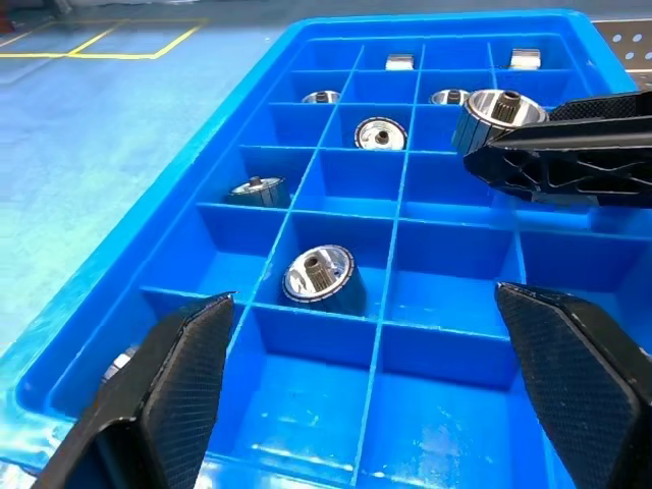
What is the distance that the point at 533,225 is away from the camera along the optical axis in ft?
0.71

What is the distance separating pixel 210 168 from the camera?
0.682ft

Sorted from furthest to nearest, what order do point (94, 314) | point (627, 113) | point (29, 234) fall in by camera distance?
1. point (29, 234)
2. point (627, 113)
3. point (94, 314)

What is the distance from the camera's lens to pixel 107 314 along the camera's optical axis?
145 mm

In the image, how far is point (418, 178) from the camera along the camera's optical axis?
0.744 ft

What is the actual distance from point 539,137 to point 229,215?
0.459 feet

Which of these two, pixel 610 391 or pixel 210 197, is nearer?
pixel 610 391

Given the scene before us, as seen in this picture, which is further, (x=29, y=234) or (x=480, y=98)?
(x=29, y=234)

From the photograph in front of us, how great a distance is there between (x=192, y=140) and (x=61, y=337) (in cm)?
11.8

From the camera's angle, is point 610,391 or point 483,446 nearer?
point 610,391

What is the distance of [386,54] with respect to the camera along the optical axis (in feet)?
1.08

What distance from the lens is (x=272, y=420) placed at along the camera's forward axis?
0.16 m

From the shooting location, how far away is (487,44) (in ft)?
1.02

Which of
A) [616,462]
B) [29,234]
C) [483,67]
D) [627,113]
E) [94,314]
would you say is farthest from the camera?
[483,67]

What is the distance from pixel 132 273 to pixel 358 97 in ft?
0.71

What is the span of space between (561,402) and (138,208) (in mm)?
165

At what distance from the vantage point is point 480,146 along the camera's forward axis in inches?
6.74

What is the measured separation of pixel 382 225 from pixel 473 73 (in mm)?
164

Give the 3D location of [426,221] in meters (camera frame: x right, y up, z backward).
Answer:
(0.043, 0.011, -0.181)

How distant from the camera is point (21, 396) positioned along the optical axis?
115 millimetres

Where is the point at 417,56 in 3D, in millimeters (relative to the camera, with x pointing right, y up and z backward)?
(70, 154, -326)

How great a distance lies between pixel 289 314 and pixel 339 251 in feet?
0.14

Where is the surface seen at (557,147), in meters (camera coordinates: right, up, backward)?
(0.076, 0.033, -0.135)
